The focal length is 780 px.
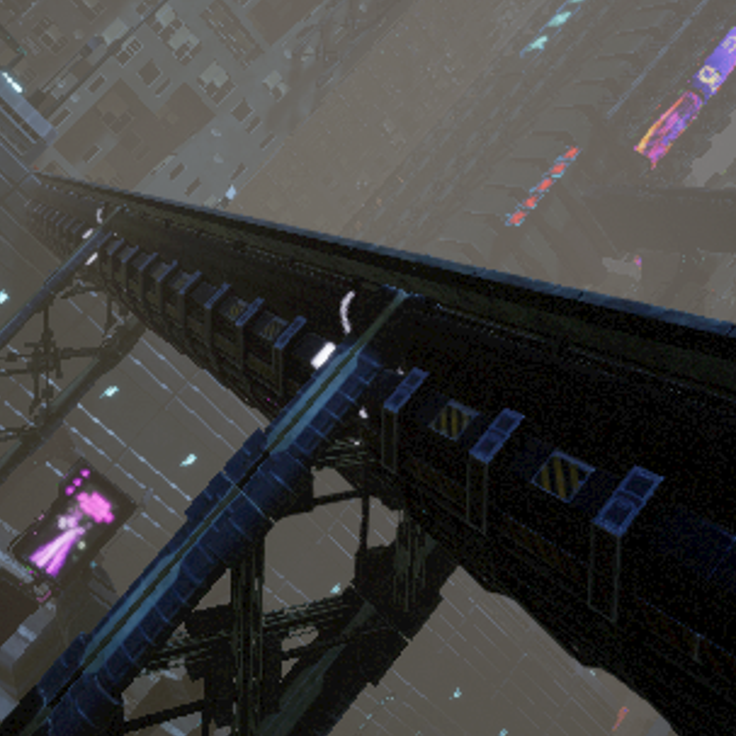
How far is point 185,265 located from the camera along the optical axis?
49.0ft

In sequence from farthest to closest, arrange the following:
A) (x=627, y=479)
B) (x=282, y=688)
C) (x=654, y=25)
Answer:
(x=654, y=25), (x=282, y=688), (x=627, y=479)

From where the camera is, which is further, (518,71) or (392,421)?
(518,71)

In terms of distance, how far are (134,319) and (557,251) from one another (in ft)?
161

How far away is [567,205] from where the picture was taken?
64346mm

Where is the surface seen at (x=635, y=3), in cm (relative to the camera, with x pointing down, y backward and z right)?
(-3165, -6726, 2263)

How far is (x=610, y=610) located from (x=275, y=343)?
5.47 meters

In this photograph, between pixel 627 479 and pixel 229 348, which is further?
pixel 229 348

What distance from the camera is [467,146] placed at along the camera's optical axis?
211 feet

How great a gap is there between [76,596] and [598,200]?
49297mm

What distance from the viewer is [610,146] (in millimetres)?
64635

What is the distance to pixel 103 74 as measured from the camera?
43.6 meters

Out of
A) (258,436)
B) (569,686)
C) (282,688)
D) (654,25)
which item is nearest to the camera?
(258,436)

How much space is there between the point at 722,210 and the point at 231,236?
47598 mm

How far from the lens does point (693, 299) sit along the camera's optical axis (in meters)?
58.4

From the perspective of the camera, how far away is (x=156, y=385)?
1414 inches

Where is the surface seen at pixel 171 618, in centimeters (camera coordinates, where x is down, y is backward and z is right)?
(254, -829, -209)

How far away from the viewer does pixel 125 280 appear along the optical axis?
54.6 ft

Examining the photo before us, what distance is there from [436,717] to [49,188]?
128 feet

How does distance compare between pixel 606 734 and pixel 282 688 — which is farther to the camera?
pixel 606 734

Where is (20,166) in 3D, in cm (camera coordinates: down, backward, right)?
(-845, -2996, -1456)

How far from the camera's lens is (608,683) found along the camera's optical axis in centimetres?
8110

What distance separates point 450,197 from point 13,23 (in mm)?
37380
